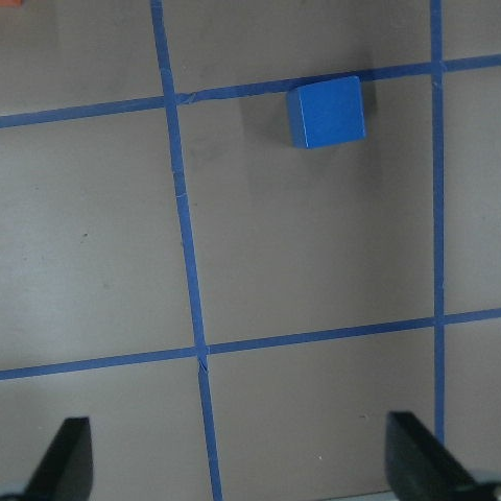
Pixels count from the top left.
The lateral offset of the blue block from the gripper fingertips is 8.8 cm right.
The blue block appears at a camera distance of 38.5 cm.
